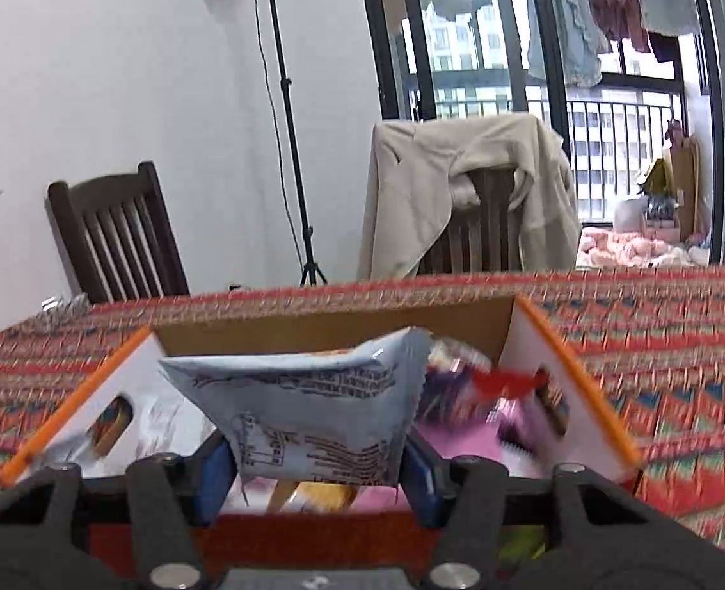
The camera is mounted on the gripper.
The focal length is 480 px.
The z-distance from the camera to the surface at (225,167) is 1645 millimeters.
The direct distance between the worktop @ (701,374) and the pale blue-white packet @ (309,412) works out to 396 millimeters.
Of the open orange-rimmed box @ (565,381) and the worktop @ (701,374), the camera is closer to the open orange-rimmed box.
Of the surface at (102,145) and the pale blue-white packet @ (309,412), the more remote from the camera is the surface at (102,145).
